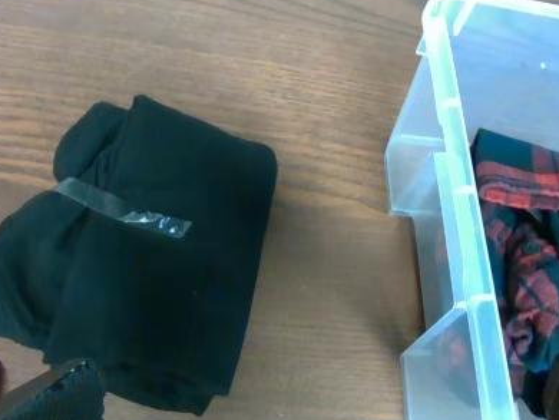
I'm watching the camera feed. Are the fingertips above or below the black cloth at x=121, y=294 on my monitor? below
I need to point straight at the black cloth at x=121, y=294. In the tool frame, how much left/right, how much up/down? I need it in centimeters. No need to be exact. 10 left and 7 down
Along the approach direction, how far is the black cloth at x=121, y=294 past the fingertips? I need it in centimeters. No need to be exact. 13
